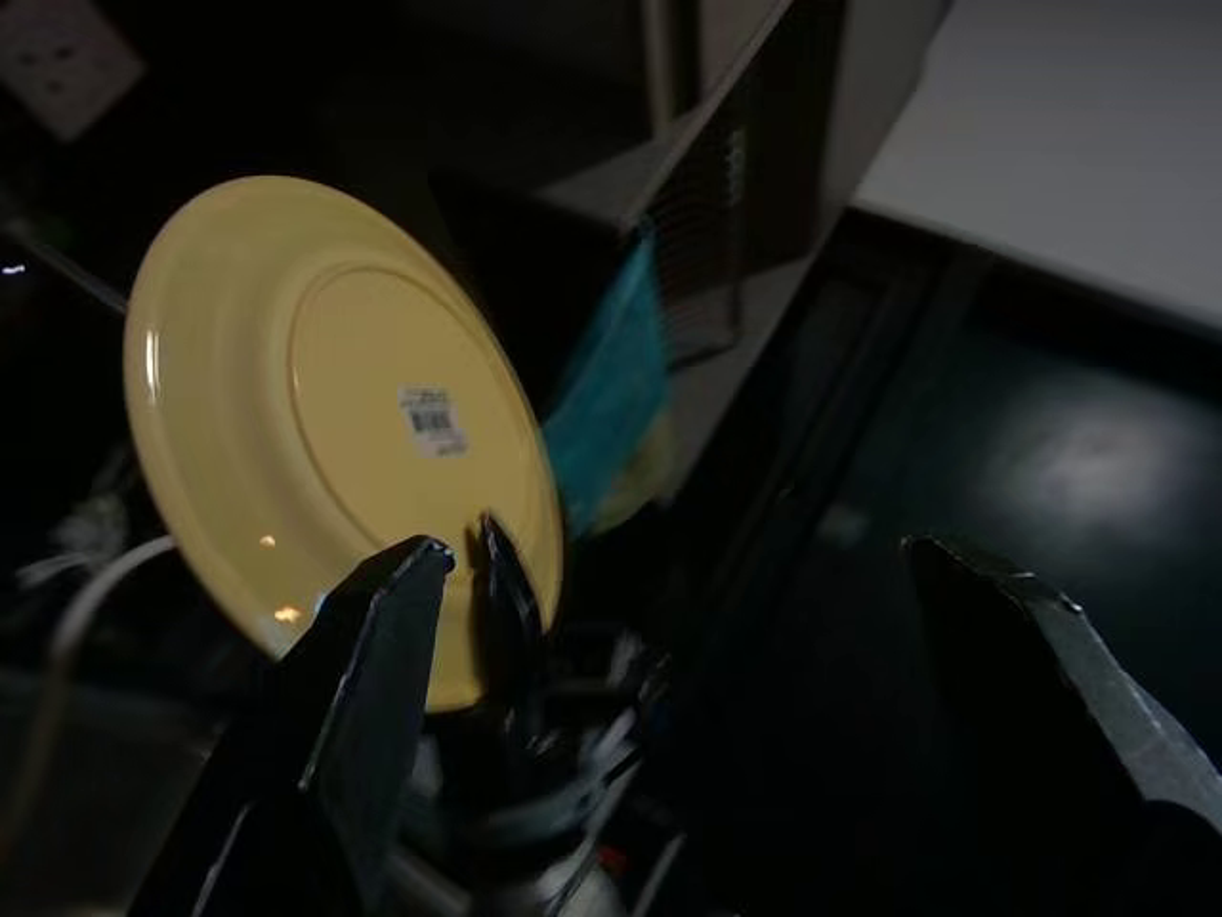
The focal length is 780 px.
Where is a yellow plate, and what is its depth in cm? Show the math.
Location: (329, 409)
Edges: (199, 198), (478, 694)
Size in pixels = sqrt((478 - 199)^2 + (694 - 198)^2) = 569 px
Actual size ≈ 19.5 cm
Depth = focal length * actual size / size in pixels = 780 * 19.5 / 569 = 26.7 cm
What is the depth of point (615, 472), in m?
0.789
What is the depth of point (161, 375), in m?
0.210
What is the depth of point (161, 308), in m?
0.217
